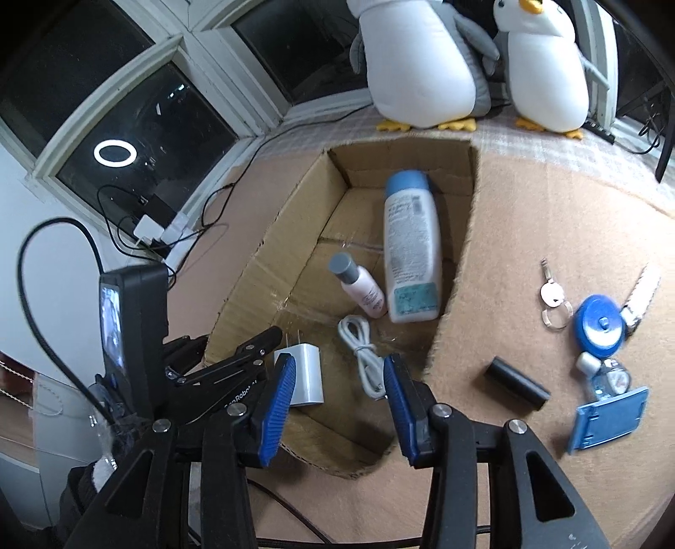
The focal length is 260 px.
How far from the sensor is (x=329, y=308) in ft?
0.772

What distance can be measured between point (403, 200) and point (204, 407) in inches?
8.38

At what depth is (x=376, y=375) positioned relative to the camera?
173mm

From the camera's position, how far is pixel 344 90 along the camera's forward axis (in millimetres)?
436

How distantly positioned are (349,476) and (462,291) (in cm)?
15.8

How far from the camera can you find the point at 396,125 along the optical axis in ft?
1.062

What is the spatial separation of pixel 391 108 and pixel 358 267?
0.931 feet

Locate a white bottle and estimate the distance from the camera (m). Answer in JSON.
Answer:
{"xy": [411, 253], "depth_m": 0.189}

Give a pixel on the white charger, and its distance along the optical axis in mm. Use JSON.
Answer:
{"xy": [304, 372], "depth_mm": 189}

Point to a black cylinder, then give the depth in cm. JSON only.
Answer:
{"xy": [519, 384], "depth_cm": 13.4}

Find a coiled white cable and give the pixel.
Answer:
[362, 354]

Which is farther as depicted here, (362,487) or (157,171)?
(157,171)

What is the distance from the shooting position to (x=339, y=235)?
0.266 metres

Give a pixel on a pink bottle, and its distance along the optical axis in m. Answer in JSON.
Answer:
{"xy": [359, 291], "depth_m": 0.174}

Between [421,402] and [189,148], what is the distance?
65.1 cm

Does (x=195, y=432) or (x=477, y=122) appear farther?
(x=477, y=122)

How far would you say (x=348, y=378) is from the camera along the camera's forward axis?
196mm

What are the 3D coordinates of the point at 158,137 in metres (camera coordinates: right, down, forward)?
(-0.392, -0.340, 0.389)

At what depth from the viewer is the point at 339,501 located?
157 mm

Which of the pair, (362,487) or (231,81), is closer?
(362,487)

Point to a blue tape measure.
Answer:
(601, 330)

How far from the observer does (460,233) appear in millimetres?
205

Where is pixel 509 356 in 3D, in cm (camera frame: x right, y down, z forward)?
(12.4, 4.5, 15.6)
